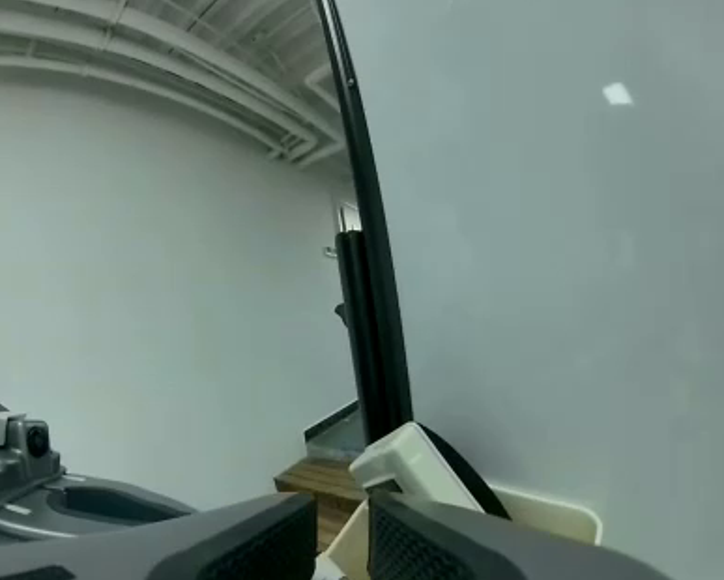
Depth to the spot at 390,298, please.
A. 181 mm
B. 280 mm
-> A.
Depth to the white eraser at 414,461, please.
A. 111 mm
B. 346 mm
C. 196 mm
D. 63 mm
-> A.
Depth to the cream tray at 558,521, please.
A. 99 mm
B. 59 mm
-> A.
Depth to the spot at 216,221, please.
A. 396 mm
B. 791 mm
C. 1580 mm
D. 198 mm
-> C.
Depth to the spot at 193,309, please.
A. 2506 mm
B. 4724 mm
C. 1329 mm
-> C.
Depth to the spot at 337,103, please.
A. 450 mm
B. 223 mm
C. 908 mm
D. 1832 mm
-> D.
